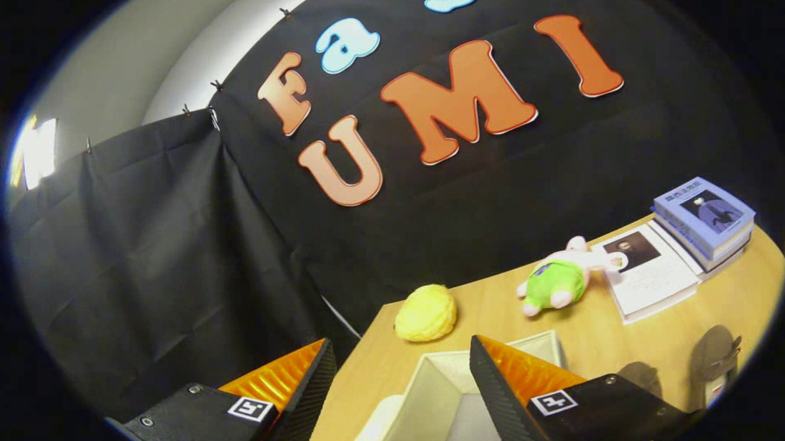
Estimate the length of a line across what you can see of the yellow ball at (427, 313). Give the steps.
Actual size ≈ 13.8 cm
Opposite edges: (398, 313), (456, 313)
Apparent size = 456 - 398 = 58 px
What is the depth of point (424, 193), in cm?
79.6
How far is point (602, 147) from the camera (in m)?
0.547
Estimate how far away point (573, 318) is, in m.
0.411
